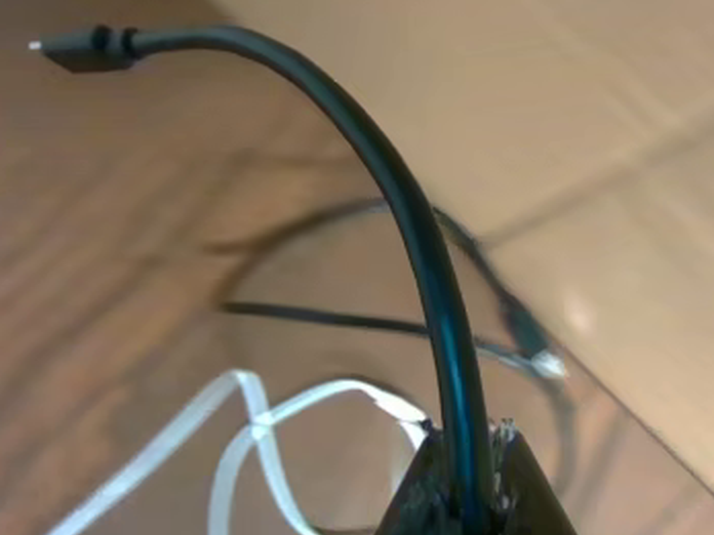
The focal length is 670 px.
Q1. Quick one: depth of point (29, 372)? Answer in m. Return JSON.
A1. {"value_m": 0.299}

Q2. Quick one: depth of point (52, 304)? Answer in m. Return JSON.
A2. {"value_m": 0.305}

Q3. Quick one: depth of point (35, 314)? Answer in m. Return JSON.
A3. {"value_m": 0.303}

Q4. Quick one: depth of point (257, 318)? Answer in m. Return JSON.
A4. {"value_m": 0.323}

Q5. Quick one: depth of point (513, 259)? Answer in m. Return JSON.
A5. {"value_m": 0.334}

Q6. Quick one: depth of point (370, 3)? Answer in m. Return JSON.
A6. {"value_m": 0.252}

